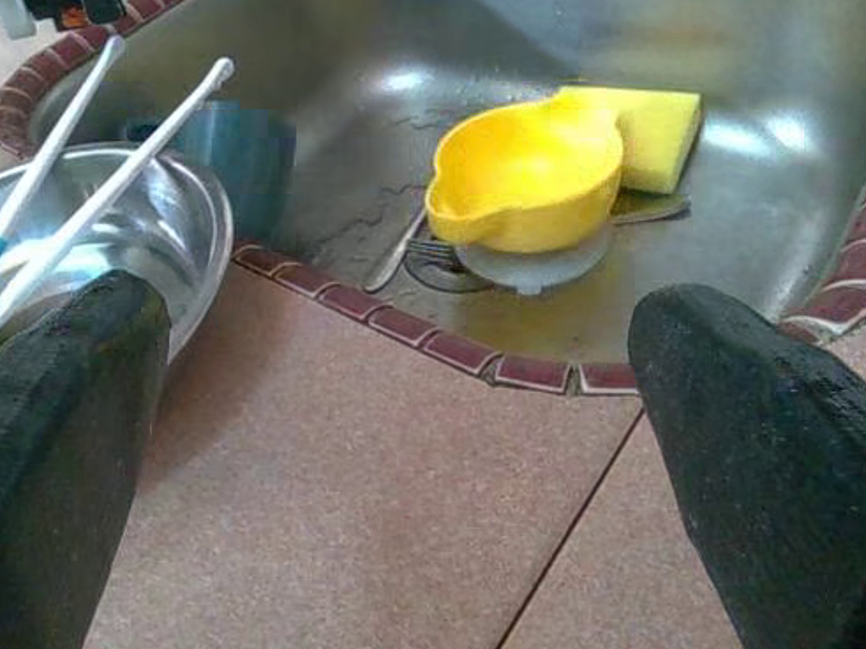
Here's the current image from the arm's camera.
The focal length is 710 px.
> Would taping a card over the left half of the image leave the yellow sponge mostly uncovered? Format: JSON
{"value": "yes"}
> If the yellow sponge were nudged toward the picture's centre line, which way would it travel, right or left? Format: JSON
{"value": "left"}
